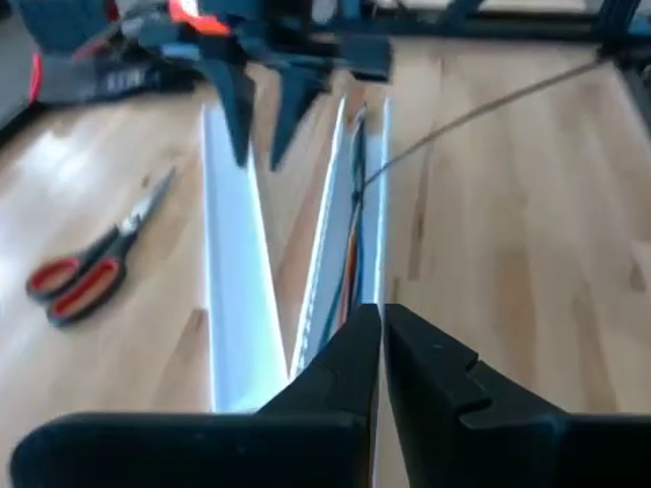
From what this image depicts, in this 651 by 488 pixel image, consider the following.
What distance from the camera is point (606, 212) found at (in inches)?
15.53

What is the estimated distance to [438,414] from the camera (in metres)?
0.06

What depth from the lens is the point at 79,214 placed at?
437mm

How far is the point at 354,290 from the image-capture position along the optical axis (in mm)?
352

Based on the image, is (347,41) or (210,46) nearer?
(347,41)

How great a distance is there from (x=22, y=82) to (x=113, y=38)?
2.50 metres

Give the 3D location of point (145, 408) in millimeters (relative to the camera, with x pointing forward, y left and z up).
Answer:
(299, 122, -112)

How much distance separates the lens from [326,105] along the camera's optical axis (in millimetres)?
545

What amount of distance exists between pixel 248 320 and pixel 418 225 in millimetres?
172

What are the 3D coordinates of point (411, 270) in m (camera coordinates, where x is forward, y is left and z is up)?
(0.365, -0.072, -0.022)

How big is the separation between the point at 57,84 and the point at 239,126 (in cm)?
37.8

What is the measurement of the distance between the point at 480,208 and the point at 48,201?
0.43 metres

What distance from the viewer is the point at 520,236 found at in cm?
38.1

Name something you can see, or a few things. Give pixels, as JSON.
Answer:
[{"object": "cables", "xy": [354, 237]}]

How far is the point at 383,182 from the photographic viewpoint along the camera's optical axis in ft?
1.45

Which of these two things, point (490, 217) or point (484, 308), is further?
point (490, 217)

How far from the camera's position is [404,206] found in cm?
41.5

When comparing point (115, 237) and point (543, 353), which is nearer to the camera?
point (543, 353)
